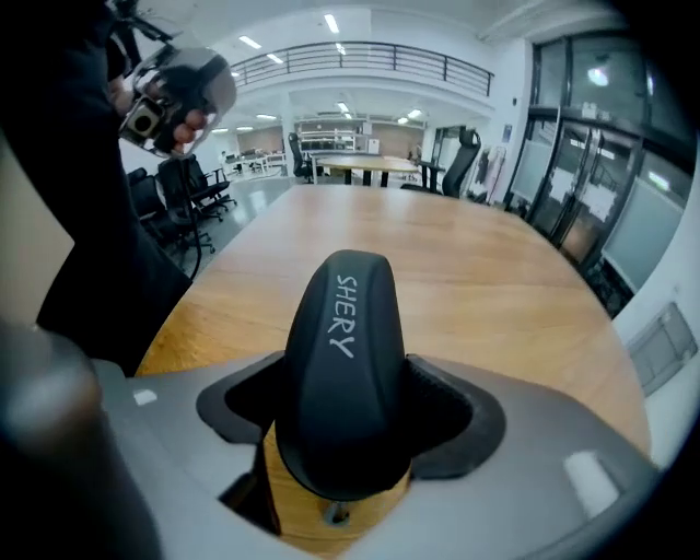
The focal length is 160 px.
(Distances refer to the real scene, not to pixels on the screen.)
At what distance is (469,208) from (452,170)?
106.0 cm

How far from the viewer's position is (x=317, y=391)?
0.079m

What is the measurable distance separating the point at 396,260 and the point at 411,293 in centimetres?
6.6

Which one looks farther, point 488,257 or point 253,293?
point 488,257

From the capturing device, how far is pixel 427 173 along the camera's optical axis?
132.3cm

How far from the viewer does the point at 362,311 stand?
0.103m

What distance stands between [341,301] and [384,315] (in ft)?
0.097

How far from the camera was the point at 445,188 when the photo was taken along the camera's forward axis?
4.048ft

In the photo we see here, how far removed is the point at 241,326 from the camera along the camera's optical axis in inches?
6.09

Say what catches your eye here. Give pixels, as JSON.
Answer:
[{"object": "glasses case", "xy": [341, 362]}]

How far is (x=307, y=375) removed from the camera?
0.084 meters

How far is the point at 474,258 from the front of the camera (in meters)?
0.260

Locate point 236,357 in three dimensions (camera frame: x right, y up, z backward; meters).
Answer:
(-0.102, -0.078, -0.130)

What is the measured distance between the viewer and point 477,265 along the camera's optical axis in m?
0.247

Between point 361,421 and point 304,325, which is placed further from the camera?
point 304,325

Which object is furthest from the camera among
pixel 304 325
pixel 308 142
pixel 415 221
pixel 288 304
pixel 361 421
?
pixel 308 142

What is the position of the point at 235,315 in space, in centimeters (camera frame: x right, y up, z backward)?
(-12.3, -4.6, -16.4)

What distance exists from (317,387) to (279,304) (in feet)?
0.391
